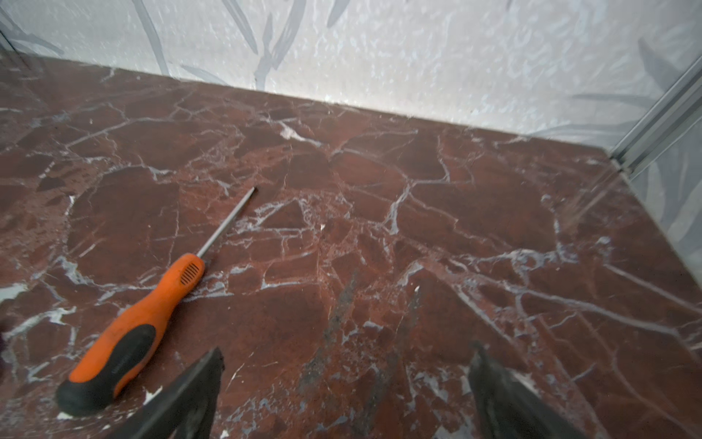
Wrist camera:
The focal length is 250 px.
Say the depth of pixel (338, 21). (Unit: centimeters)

36.6 cm

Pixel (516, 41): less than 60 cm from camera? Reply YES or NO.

YES

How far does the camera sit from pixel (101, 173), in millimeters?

283 mm

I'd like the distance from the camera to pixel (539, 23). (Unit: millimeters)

314 mm

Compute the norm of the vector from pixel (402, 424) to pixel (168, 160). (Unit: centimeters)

34.6 cm

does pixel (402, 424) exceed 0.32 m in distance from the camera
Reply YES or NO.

NO

